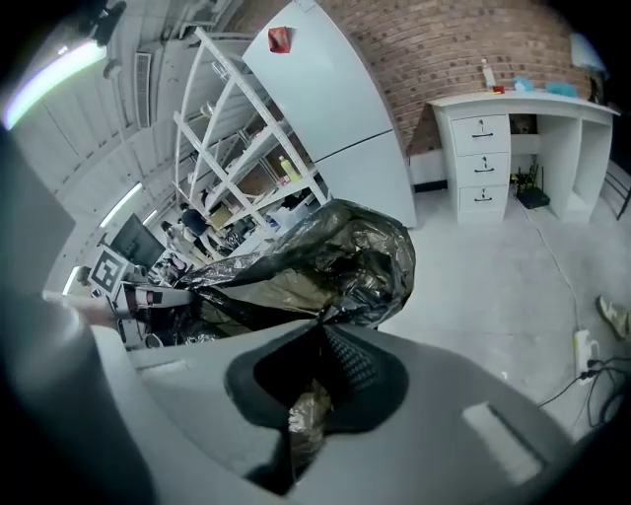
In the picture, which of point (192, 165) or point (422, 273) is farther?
point (192, 165)

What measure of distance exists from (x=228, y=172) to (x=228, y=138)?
0.432 metres

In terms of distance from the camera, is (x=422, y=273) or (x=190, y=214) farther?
(x=190, y=214)

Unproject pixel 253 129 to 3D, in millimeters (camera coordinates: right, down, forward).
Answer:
(-782, -1475, 1505)

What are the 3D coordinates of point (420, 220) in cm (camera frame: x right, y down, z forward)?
(80.4, -22.1, 103.3)

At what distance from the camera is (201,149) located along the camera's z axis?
1.197 meters

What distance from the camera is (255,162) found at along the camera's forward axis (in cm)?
184.9

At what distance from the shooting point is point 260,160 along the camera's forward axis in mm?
1820

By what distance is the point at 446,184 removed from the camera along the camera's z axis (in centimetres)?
108.4

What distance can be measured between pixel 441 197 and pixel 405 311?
1063mm

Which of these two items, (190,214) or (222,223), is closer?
(222,223)

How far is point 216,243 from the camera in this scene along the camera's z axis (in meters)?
3.698

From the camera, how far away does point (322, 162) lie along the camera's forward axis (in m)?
0.904

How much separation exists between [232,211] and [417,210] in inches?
108.14

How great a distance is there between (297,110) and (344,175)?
48.6 cm

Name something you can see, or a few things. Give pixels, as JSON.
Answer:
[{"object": "bag", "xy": [315, 265]}]

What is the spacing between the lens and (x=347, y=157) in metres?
0.811

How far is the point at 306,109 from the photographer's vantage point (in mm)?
668
